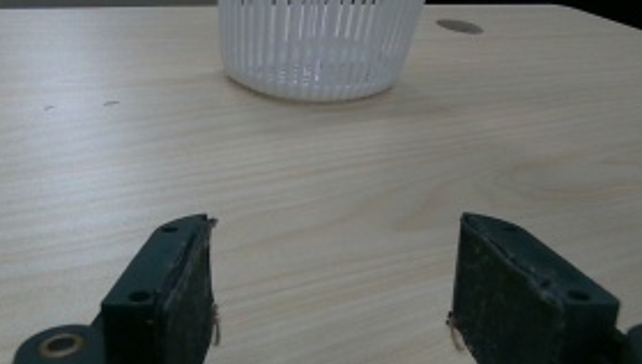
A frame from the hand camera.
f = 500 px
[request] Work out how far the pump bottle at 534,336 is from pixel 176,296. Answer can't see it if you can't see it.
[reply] can't see it
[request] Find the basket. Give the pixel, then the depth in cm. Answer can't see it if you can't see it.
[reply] 325,8, 29.5 centimeters
